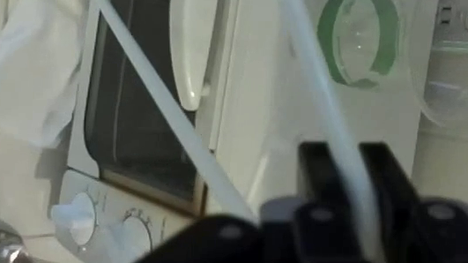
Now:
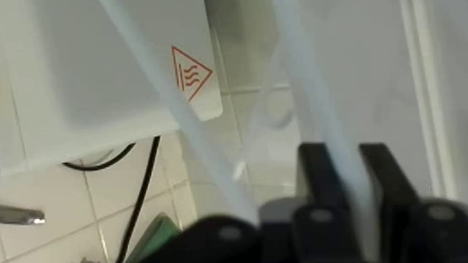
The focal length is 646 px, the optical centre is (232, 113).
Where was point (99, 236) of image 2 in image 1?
out of view
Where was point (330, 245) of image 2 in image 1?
on the gripper
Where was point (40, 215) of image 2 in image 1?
out of view
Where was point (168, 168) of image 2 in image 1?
out of view
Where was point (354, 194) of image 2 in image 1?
on the gripper
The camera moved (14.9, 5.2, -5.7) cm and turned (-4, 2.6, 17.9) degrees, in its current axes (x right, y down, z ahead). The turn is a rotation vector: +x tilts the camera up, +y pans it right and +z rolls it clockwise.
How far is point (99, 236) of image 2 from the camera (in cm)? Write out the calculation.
In image 1: out of view, so can't triangulate
Estimated depth ≈ 74.2 cm
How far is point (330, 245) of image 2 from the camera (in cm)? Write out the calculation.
In image 1: it moves with the camera, so can't triangulate
Estimated depth ≈ 11.6 cm
